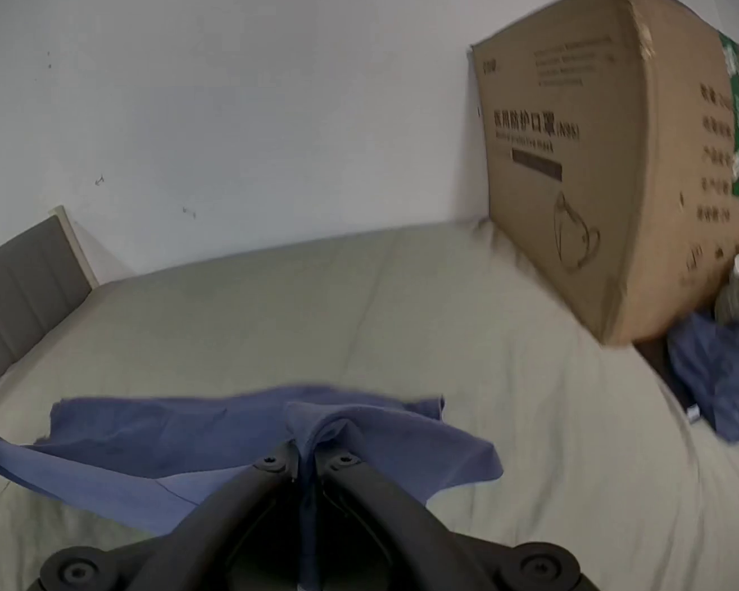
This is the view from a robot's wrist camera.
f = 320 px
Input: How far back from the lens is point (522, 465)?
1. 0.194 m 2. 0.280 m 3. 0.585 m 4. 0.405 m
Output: 2
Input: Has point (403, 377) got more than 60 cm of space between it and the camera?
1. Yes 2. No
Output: 2
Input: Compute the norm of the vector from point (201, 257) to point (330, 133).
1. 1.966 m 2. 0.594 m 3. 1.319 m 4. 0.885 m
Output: 2
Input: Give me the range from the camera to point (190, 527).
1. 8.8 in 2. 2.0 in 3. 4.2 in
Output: 2
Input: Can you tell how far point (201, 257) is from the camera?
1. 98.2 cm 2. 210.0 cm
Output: 1
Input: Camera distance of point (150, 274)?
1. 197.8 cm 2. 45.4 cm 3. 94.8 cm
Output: 3
